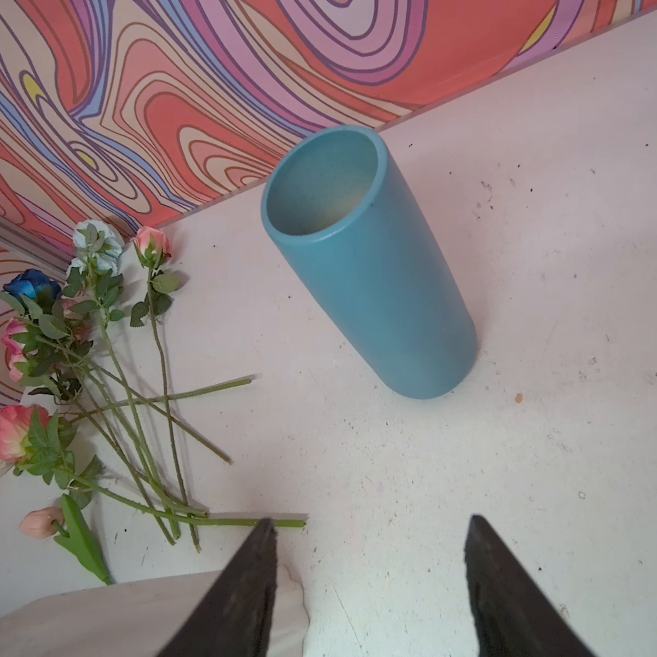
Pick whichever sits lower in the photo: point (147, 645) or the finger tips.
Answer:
Point (147, 645).
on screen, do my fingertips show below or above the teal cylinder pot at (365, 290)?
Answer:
Below.
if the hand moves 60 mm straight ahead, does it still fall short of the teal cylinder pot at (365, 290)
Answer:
Yes.
